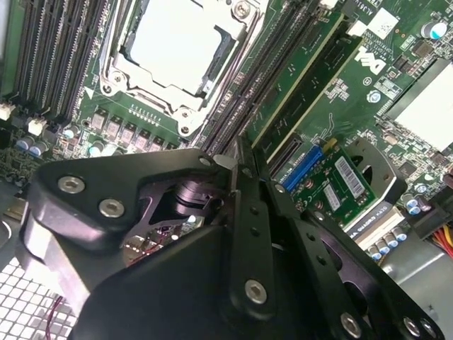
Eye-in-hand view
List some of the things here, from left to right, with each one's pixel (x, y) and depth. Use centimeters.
black memory slot: [20, 69], 17.2 cm
cylindrical capacitor: [20, 182], 22.1 cm
cylindrical capacitor: [25, 143], 19.5 cm
black memory slot: [35, 26], 16.0 cm
cylindrical capacitor: [38, 148], 19.8 cm
black memory slot: [43, 35], 16.3 cm
black memory slot: [68, 41], 16.4 cm
cylindrical capacitor: [71, 132], 19.0 cm
black memory slot: [90, 30], 16.1 cm
cylindrical capacitor: [95, 150], 19.7 cm
silver heatsink plate: [182, 55], 16.1 cm
blue connector slot: [315, 154], 19.2 cm
cylindrical capacitor: [374, 252], 24.3 cm
cylindrical capacitor: [382, 247], 23.8 cm
cylindrical capacitor: [390, 239], 23.4 cm
cylindrical capacitor: [398, 232], 23.1 cm
cylindrical capacitor: [409, 201], 21.1 cm
cylindrical capacitor: [424, 205], 20.8 cm
cylindrical capacitor: [433, 30], 14.9 cm
cylindrical capacitor: [447, 179], 20.4 cm

